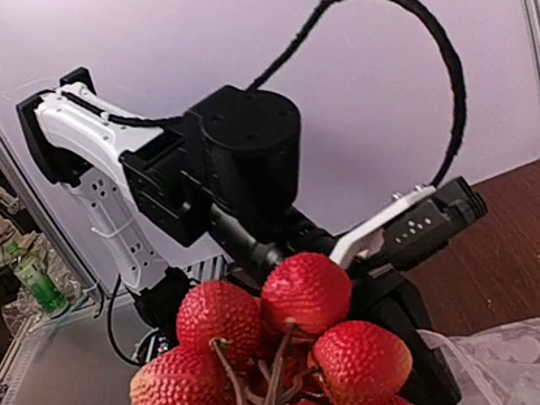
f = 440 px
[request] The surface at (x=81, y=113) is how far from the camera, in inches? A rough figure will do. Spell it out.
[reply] fifteen inches
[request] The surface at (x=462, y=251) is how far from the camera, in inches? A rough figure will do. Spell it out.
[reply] twenty-five inches
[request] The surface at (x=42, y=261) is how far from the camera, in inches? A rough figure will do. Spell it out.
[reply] forty inches
